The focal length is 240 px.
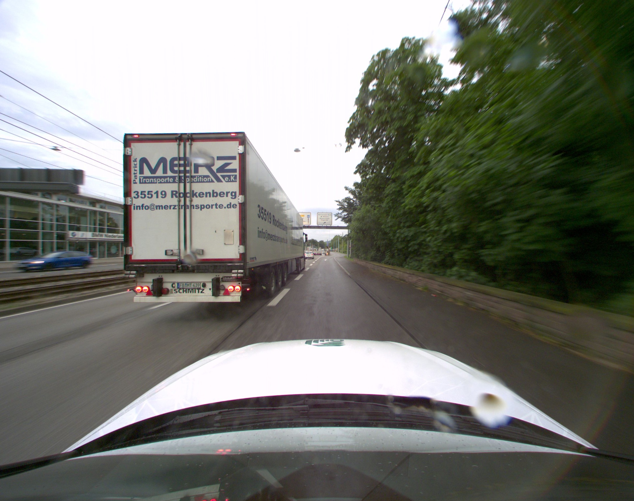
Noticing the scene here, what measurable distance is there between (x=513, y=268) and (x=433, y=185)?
13.0 feet

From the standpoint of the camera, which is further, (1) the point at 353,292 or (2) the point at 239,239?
(1) the point at 353,292

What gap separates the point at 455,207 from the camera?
645 centimetres

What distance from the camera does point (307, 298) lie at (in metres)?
7.62

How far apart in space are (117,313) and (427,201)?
978cm

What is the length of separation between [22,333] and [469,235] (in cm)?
1036

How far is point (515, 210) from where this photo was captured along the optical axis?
504 cm

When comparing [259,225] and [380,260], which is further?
[380,260]

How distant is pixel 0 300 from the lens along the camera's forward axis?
6677mm

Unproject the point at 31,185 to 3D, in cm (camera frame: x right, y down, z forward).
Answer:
(-1872, -404, 1531)

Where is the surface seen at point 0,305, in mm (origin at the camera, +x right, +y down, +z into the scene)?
(-8616, 1500, 6359)

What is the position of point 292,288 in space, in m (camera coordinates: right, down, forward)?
(-1.20, 1.59, 9.75)

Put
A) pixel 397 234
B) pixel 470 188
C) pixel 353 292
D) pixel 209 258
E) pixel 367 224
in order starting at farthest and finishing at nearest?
pixel 367 224
pixel 397 234
pixel 353 292
pixel 470 188
pixel 209 258

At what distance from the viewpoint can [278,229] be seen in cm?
869

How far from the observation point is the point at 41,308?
21.6 feet

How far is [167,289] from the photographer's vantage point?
14.5 ft

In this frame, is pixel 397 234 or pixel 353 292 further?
pixel 397 234

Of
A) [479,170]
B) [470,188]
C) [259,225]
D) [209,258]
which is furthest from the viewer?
[259,225]

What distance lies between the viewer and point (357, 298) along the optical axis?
24.5 ft

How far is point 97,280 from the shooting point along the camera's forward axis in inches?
419

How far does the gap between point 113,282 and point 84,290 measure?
253 centimetres

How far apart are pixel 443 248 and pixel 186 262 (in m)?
8.01

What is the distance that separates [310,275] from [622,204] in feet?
42.2
